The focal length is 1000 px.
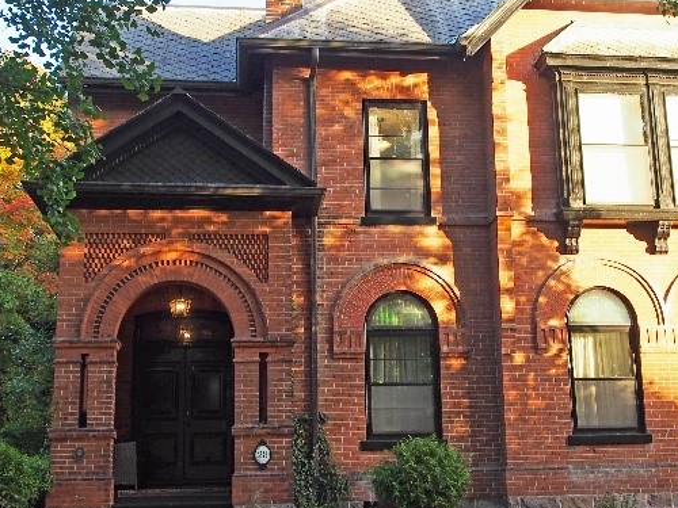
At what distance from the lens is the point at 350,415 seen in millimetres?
14548

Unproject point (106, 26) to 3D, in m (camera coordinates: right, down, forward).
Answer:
(-2.05, -2.01, 8.92)

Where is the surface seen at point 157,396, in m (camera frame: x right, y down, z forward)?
(-2.76, 2.17, 15.57)

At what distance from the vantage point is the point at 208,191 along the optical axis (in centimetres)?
1387

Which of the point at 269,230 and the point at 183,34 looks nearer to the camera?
the point at 269,230

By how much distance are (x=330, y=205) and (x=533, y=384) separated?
4.02 m

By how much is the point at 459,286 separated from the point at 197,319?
4.12 meters

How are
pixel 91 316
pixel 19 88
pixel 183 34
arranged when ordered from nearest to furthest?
pixel 19 88 < pixel 91 316 < pixel 183 34

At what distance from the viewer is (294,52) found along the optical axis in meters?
15.3

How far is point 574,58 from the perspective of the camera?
587 inches

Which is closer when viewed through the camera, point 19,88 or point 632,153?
point 19,88

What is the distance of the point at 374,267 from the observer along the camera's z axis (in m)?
15.0

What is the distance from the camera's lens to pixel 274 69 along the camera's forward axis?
15524 mm

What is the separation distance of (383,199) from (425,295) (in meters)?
1.66

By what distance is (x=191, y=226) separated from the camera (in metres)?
14.2

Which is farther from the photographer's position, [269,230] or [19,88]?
[269,230]

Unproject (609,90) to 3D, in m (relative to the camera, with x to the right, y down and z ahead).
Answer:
(4.19, -2.54, 15.21)

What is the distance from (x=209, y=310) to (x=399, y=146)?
155 inches

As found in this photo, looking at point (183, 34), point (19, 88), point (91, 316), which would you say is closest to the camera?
point (19, 88)

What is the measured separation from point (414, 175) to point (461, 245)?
135 centimetres

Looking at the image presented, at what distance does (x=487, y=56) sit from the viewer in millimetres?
15378

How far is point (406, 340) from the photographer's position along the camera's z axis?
15.1 m

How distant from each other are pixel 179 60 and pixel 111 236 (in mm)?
4610
